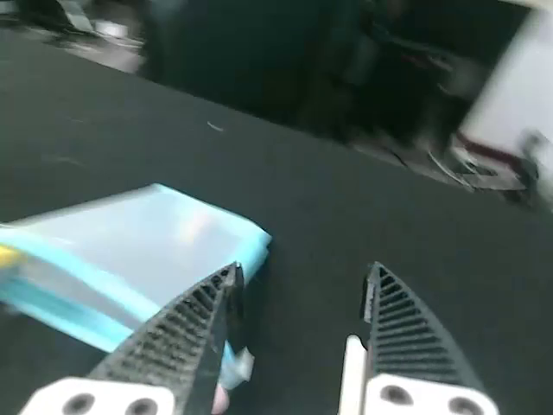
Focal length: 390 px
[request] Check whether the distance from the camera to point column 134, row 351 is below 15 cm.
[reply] Yes.
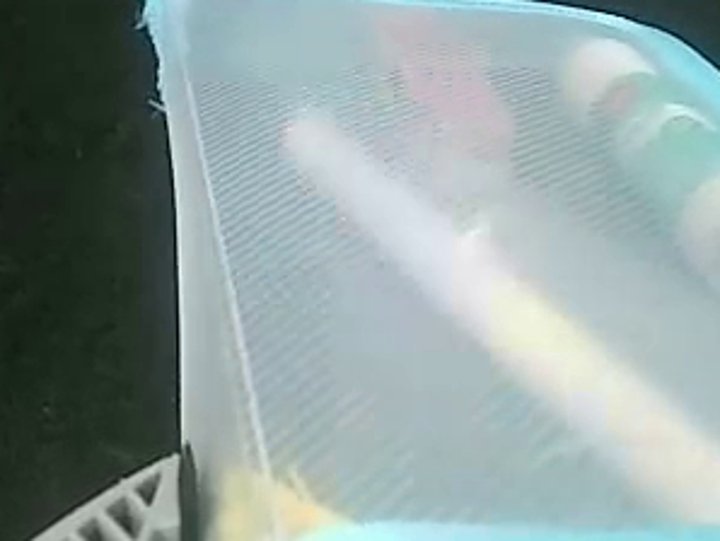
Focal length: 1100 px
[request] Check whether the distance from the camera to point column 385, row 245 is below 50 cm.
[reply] Yes.
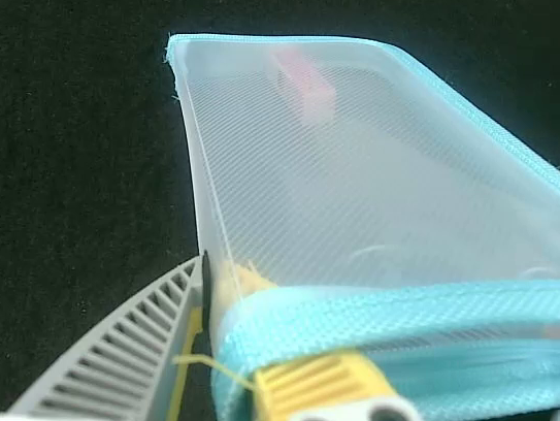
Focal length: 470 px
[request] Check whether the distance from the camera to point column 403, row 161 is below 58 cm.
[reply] Yes.
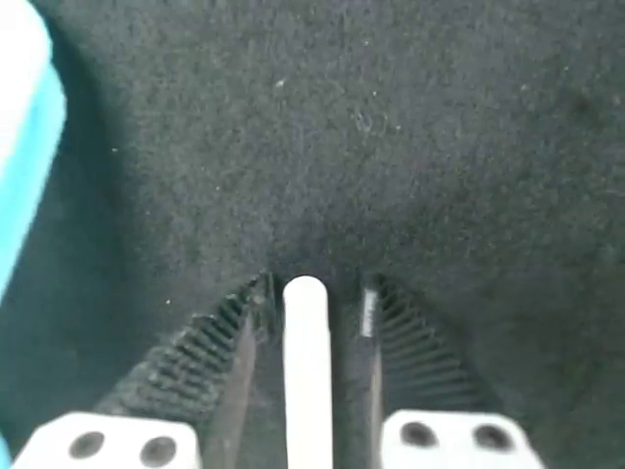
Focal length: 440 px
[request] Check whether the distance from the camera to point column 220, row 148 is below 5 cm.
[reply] No.
